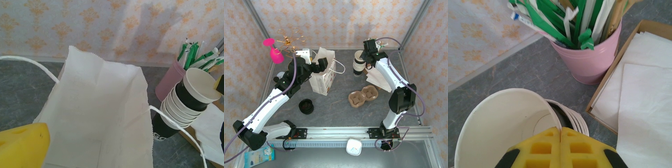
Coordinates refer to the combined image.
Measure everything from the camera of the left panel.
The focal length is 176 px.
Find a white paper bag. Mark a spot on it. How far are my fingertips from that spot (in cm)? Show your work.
Where the fingertips would meet: pixel (133, 130), depth ≈ 9.4 cm
White paper bag: pixel (98, 105), depth ≈ 32.5 cm
Ahead = object depth - fingertip depth = 32.5 - 9.4 = 23.1 cm
Right of the fingertips ≈ -6.3 cm
Down from the fingertips ≈ 3.9 cm
Total distance = sqrt(ahead^2 + right^2 + down^2) = sqrt(23.1^2 + (-6.3)^2 + 3.9^2) = 24.3 cm
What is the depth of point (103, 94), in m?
0.30
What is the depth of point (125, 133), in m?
0.24
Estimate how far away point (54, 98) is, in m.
0.20
